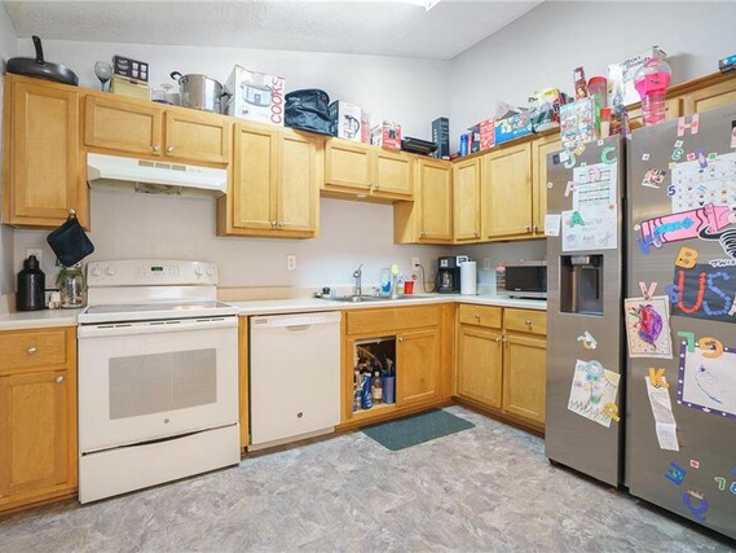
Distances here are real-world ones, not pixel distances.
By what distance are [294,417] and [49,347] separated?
54.0 inches

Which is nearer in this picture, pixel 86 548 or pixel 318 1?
pixel 86 548

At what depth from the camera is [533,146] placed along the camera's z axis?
2861 millimetres

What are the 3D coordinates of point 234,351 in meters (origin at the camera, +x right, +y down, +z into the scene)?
(-0.79, 0.45, 2.26)

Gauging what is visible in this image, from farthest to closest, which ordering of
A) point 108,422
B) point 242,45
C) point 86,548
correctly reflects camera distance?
point 242,45 > point 108,422 > point 86,548

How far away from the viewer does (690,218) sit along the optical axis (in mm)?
1690

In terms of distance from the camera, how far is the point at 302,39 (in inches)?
117

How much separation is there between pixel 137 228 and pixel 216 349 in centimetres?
108

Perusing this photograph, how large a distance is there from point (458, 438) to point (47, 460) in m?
2.33

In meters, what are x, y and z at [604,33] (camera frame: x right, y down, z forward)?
(1.72, -1.77, 2.76)

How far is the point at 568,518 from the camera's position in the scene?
5.83 feet

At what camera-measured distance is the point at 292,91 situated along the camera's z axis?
3042 mm

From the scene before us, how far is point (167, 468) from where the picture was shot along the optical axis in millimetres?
2048

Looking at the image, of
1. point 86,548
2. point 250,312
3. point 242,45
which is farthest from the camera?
point 242,45

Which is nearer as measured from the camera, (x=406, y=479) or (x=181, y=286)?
(x=406, y=479)

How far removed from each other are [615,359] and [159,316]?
7.92 ft

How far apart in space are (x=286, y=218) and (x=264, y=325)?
33.0 inches

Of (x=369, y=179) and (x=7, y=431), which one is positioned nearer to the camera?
(x=7, y=431)

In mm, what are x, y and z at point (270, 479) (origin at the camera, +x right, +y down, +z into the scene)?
(-543, 1135, 2120)

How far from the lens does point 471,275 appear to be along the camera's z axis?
3.46 meters

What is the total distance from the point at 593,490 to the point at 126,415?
248 cm

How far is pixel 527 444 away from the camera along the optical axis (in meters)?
2.54

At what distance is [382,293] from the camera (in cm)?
353
